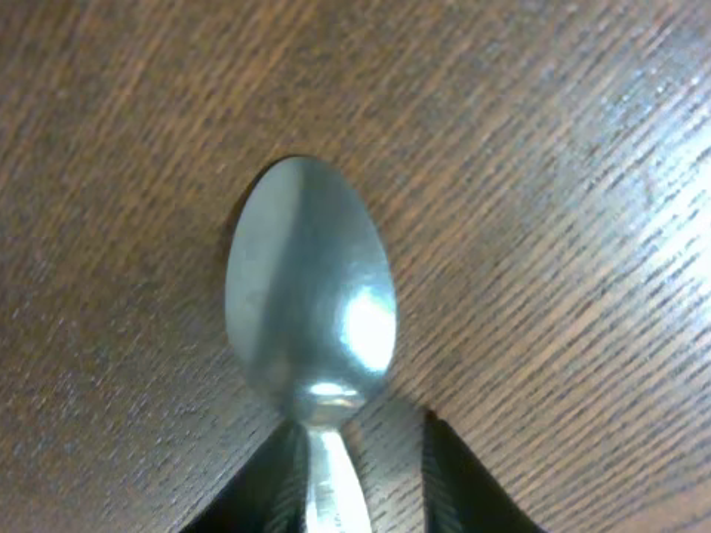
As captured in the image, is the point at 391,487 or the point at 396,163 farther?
the point at 391,487

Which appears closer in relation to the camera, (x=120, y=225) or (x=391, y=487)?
(x=120, y=225)

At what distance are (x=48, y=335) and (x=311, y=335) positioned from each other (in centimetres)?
4.9

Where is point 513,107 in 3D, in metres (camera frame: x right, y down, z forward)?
(0.024, -0.024, 0.073)

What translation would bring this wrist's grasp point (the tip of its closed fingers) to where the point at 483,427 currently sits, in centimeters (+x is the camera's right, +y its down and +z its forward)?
(2.5, -0.3, 0.0)

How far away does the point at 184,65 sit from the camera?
0.072m

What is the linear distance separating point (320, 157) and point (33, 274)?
0.055 meters

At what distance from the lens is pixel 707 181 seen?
0.077 m

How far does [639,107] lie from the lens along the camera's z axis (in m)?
0.073

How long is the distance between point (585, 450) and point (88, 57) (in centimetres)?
11.4

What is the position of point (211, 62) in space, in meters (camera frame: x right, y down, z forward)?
(-0.021, -0.030, 0.071)

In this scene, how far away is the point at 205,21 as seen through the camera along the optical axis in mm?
69

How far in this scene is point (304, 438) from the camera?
3.65 inches

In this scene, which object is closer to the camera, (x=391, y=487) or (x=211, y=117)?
(x=211, y=117)

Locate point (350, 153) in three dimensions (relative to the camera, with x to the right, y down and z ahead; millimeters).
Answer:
(-1, -18, 76)

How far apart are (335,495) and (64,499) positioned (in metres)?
0.059

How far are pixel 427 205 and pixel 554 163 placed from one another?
0.021 meters

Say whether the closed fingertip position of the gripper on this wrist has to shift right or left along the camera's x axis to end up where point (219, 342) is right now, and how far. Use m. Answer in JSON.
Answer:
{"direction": "left", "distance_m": 0.026}

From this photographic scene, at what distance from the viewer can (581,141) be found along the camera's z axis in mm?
75

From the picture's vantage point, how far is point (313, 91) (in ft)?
0.239

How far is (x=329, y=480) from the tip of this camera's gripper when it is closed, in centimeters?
1.1

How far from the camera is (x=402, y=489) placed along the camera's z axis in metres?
0.101

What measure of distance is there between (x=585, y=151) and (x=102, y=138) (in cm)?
7.6

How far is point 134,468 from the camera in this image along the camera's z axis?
10.0cm
